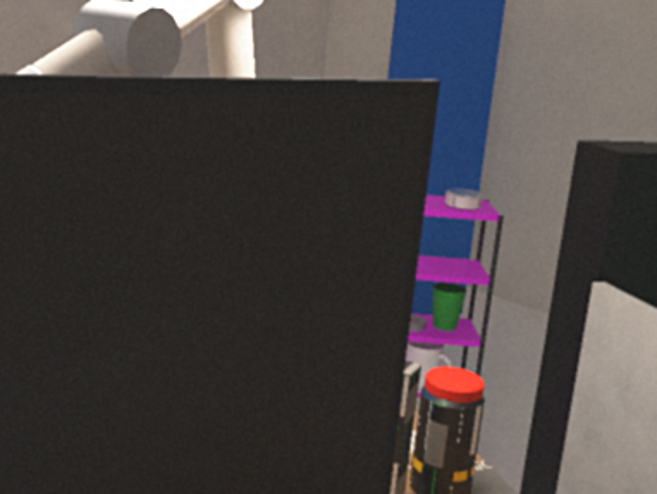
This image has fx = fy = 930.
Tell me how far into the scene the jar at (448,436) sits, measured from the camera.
That's 40.6 inches.
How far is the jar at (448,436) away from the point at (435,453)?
Best guess: 1.0 inches.
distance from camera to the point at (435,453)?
41.0 inches.
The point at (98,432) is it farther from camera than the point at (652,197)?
No.
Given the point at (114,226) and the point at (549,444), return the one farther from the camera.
The point at (549,444) is farther.
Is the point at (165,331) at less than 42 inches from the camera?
Yes.
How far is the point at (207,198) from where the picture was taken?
Estimated at 21.8 inches.
